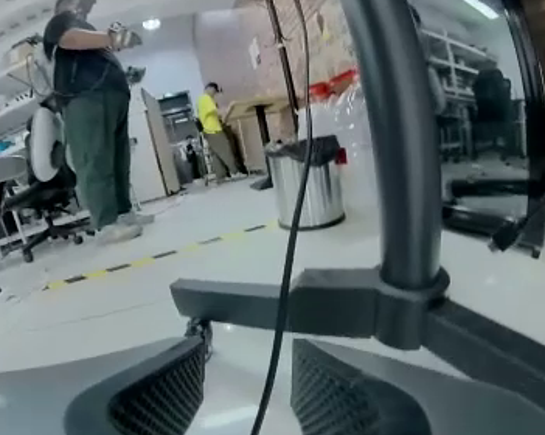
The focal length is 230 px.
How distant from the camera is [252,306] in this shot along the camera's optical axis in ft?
0.784

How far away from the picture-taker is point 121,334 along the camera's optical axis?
0.361 meters

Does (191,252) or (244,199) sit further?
(244,199)

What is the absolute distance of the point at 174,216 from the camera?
1.458 meters

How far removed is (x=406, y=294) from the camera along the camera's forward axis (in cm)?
17.8

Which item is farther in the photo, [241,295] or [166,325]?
[166,325]

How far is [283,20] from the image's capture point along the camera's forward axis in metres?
1.621

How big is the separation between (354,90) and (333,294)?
71.1 centimetres

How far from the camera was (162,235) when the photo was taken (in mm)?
1044

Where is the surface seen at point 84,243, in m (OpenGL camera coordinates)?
(-1.199, -0.157, -1.239)

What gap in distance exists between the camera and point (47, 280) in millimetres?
691

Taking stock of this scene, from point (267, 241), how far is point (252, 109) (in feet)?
5.100

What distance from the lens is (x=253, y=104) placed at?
68.66 inches

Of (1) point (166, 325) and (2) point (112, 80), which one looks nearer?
(1) point (166, 325)

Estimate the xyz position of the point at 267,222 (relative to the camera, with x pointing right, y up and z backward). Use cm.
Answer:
(-1.8, -2.1, -91.0)

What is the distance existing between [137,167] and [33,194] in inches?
90.93

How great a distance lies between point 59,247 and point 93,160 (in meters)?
0.843

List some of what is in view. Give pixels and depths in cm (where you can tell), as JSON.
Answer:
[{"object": "metal bin", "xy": [315, 185], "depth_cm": 70.4}, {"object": "person", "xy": [92, 117], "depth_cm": 91.7}, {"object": "cable", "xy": [294, 233]}]
